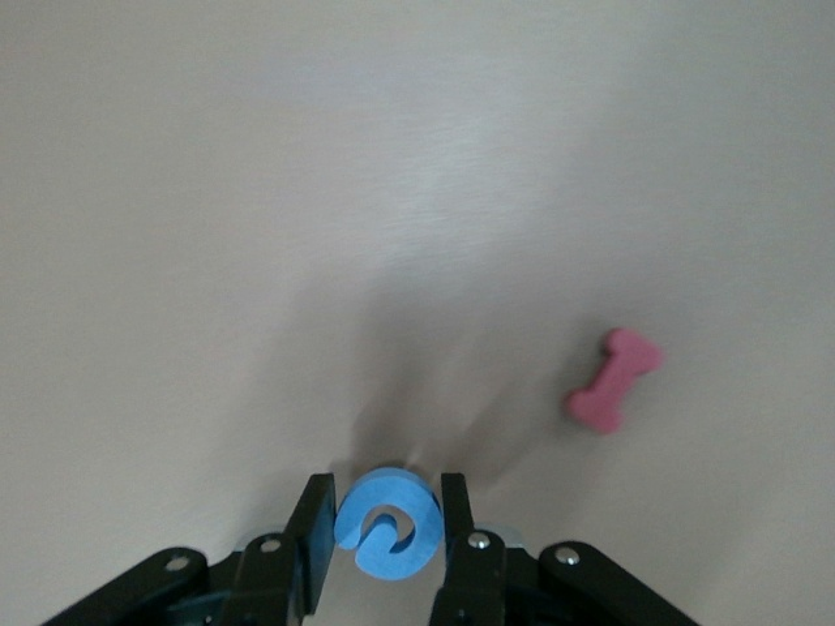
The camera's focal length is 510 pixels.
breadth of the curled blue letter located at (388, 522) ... 31 mm
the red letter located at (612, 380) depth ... 156 mm
